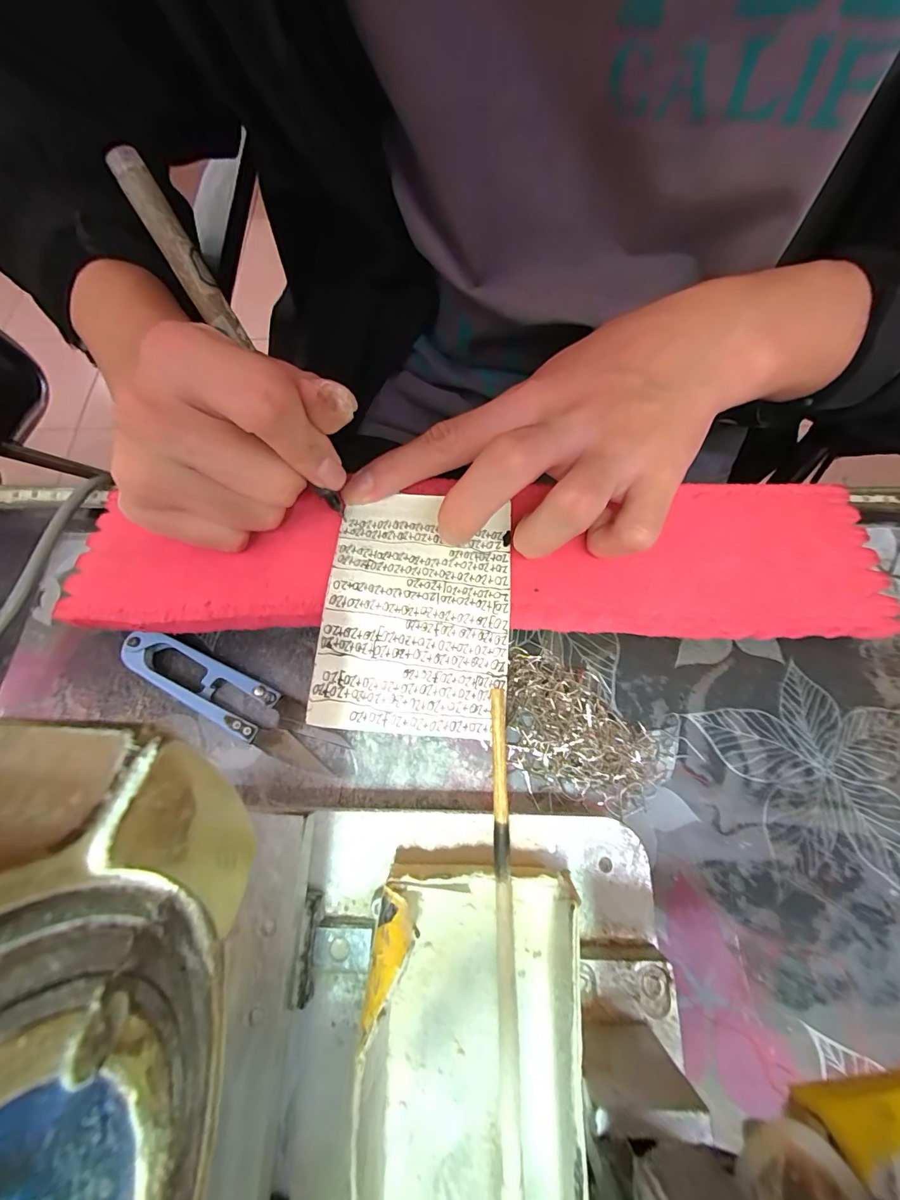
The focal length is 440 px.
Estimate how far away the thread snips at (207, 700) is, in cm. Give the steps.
Edge pixels: (122, 644), (356, 766)
Real span ≈ 11.0 cm
Apparent span = √((356 - 122)² + (766 - 644)²) = 264 px
Depth = focal length × real span / apparent span = 440 × 11.0 / 264 = 18.3 cm
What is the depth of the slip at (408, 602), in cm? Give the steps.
Edge pixels: (408, 493), (408, 735)
Real span ≈ 9.4 cm
Apparent span = 735 - 493 = 242 px
Depth = focal length × real span / apparent span = 440 × 9.4 / 242 = 17.1 cm
